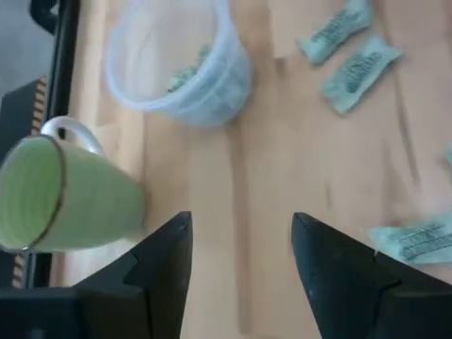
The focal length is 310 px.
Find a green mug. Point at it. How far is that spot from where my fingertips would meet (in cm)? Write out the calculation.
Where the fingertips would meet: pixel (244, 226), depth ≈ 11.0 cm
Green mug: pixel (67, 203), depth ≈ 20.4 cm
Ahead = object depth − fingertip depth = 20.4 − 11.0 = 9.4 cm
Right of the fingertips ≈ -11.0 cm
Down from the fingertips ≈ 0.1 cm
Total distance = √(ahead² + right² + down²) = √(9.4² + (-11.0)² + 0.1²) = 14.5 cm
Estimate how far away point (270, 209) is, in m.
0.24
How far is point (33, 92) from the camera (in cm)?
198.5
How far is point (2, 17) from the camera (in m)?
2.49
